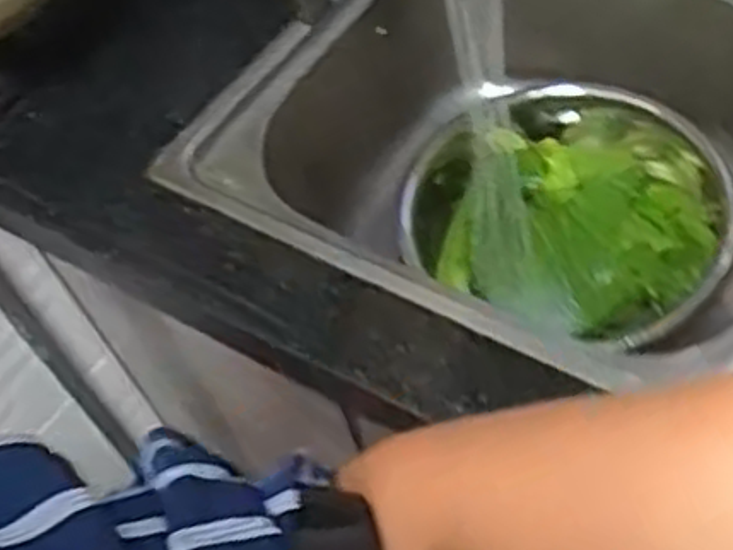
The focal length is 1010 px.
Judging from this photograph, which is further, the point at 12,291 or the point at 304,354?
the point at 12,291

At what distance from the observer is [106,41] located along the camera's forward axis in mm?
864

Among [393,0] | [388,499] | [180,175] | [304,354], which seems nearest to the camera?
[388,499]

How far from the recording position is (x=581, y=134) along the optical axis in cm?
89.9

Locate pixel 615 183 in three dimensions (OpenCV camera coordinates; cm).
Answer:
(20.4, -7.4, 81.0)

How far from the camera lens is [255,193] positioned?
776mm

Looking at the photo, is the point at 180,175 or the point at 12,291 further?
the point at 12,291

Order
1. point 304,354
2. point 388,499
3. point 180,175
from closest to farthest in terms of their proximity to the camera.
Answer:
point 388,499
point 304,354
point 180,175

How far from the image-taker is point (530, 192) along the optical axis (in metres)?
0.835

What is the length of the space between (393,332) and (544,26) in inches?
15.38

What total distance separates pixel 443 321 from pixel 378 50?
0.309 m

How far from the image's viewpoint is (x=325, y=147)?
88.2 cm

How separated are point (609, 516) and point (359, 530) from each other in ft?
0.238

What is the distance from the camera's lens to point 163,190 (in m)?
0.744

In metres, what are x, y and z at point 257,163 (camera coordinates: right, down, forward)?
(-0.079, -0.085, 0.774)

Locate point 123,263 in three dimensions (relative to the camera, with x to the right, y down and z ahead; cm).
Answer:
(-15.6, -1.0, 71.2)

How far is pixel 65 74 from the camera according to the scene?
2.742 feet

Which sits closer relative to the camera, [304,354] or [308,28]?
[304,354]

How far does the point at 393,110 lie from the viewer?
3.097ft

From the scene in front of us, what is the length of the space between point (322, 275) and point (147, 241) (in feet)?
0.422

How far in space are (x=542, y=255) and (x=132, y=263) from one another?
305 millimetres

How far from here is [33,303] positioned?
3.151 feet

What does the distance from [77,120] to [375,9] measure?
252mm
